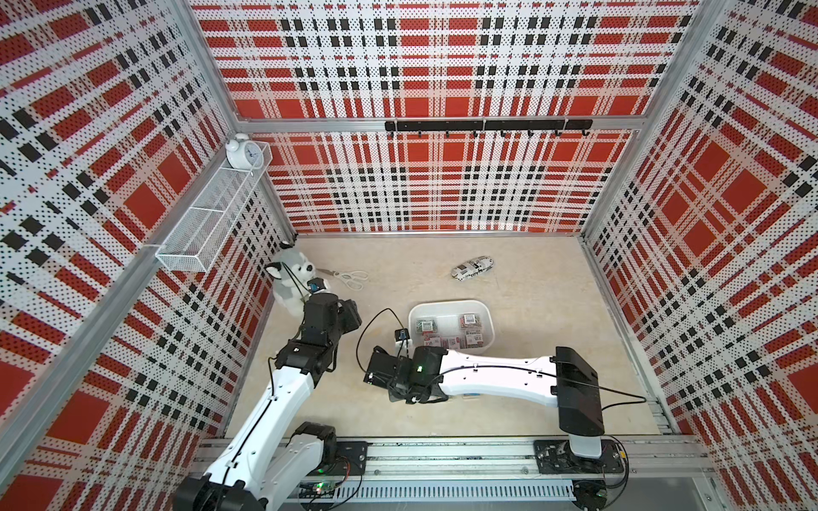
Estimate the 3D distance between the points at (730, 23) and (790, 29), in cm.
15.1
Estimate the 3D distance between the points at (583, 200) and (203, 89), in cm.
123.1
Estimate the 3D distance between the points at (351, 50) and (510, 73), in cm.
41.5
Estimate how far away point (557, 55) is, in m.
0.796
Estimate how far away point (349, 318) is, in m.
0.728
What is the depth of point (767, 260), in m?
0.616
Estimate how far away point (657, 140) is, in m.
0.908
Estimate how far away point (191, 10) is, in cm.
71.8
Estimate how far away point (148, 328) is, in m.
0.637
